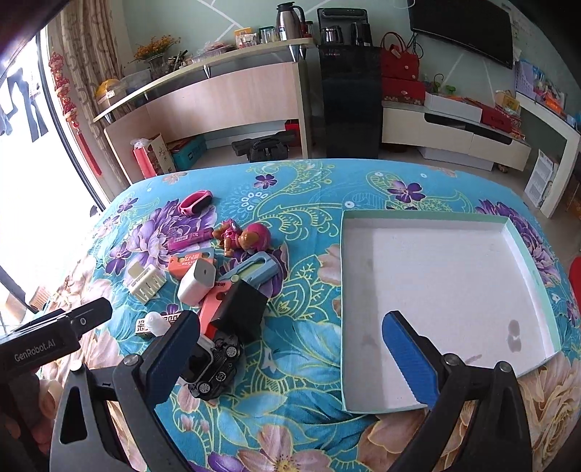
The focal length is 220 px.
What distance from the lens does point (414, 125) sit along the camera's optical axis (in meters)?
1.01

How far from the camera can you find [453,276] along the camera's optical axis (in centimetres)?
22.0

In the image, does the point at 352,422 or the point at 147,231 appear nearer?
the point at 352,422

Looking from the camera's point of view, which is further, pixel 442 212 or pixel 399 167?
pixel 399 167

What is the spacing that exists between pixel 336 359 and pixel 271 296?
10.2 cm

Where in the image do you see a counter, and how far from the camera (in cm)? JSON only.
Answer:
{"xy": [217, 90], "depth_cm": 113.3}

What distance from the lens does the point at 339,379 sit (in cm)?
17.7

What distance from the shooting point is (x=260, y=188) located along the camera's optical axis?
37.9 cm

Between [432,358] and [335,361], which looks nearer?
[432,358]

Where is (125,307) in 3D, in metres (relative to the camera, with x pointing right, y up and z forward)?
(-0.240, -0.084, 0.253)

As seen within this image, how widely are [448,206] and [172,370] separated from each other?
0.41 m

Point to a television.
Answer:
(461, 28)

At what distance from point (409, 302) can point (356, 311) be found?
0.06 metres

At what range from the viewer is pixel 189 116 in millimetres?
1280

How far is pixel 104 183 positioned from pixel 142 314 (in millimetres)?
1507

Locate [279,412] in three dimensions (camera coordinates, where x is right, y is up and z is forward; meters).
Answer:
(-0.009, -0.147, 0.162)

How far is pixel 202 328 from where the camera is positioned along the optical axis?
210mm

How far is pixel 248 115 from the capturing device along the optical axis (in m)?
1.28

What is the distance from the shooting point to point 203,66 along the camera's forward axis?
952 mm
